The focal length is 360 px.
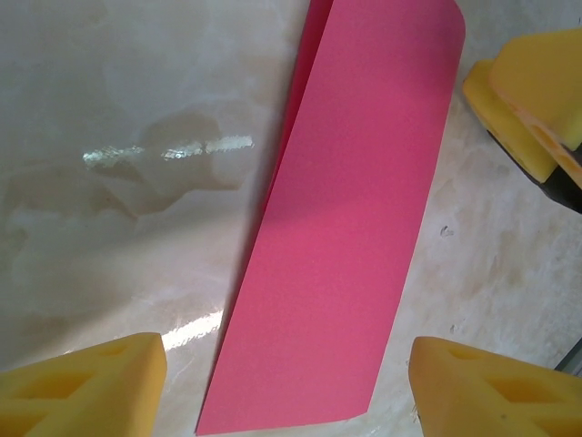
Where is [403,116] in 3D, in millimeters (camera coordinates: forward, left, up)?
(165, -55, 49)

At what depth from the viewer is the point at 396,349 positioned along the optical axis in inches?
7.83

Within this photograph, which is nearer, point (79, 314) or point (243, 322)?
point (79, 314)

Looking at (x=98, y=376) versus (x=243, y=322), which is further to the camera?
(x=243, y=322)

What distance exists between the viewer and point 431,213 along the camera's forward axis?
194 millimetres

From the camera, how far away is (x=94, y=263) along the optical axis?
3.96 inches

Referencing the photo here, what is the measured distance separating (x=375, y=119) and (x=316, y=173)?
0.128ft

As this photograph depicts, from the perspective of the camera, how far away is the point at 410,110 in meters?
0.167

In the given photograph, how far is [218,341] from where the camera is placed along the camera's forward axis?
130mm

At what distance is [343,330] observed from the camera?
16.9cm

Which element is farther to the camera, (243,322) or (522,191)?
(522,191)

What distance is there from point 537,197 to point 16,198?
32.4cm

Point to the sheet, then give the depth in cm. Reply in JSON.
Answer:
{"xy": [350, 228], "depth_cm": 15.9}

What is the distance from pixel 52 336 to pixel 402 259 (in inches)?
6.05

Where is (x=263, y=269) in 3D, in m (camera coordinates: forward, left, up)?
(0.135, 0.008, -0.018)

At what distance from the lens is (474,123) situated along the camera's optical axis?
203 mm

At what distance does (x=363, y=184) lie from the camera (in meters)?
0.158

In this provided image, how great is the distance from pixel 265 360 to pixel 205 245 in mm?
57
